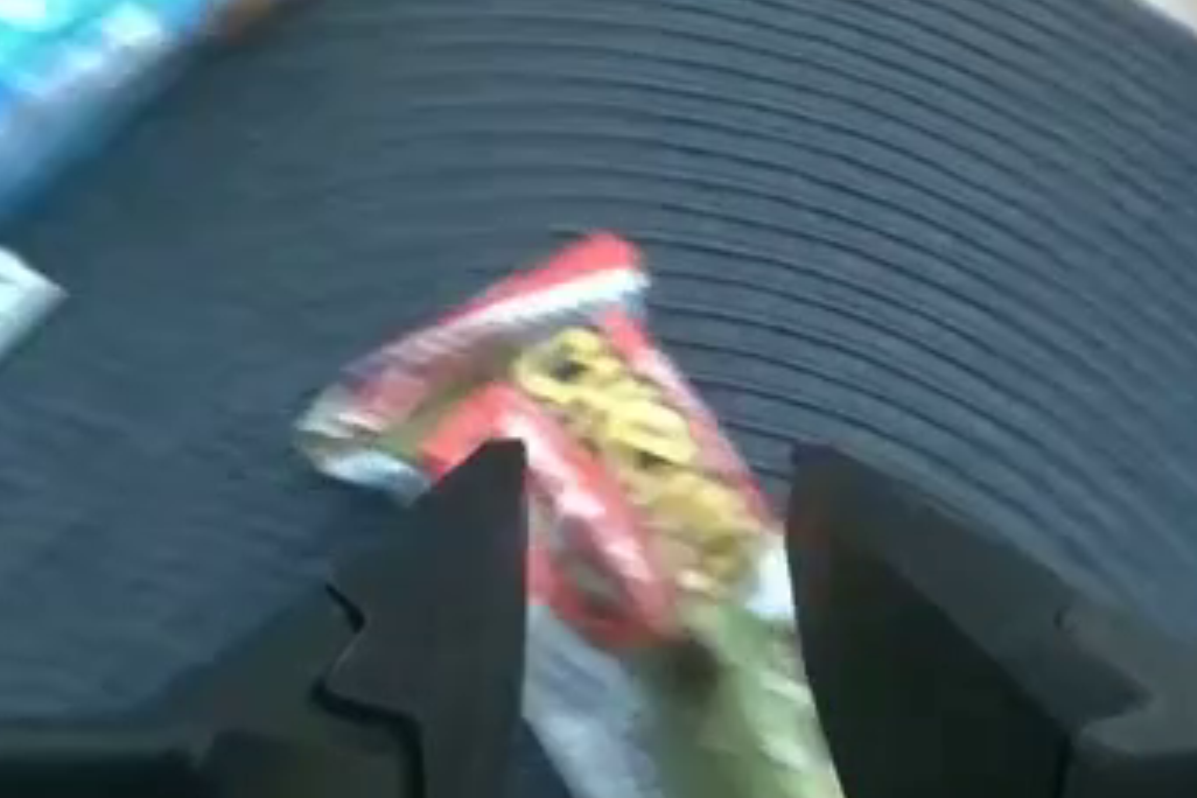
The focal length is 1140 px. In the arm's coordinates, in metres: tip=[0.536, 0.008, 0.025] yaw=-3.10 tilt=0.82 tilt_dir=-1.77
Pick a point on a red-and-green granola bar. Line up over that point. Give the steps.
Red-and-green granola bar: at (603, 533)
Where the gripper would land: (621, 518)
Error right in the picture ≈ -0.002 m
Error up in the picture ≈ -0.002 m
Picture right, in the arm's axes = (cos(yaw), sin(yaw)) = (cos(-3.10), sin(-3.10)) = (-0.999, -0.042)
Picture up, in the arm's axes = (-sin(yaw), cos(yaw)) = (0.042, -0.999)
Move = error right · picture right + error up · picture up = -0.002 · (-0.999, -0.042) + (-0.002) · (0.042, -0.999) = (0.002, 0.002) m
Goal = tip + move = (0.536, 0.008) + (0.002, 0.002) = (0.538, 0.010) m
Distance to move = √(0.002² + 0.002²) = 0.003 m
Lined up before the move (within 0.02 m)? 0.003 < 0.02, so yes
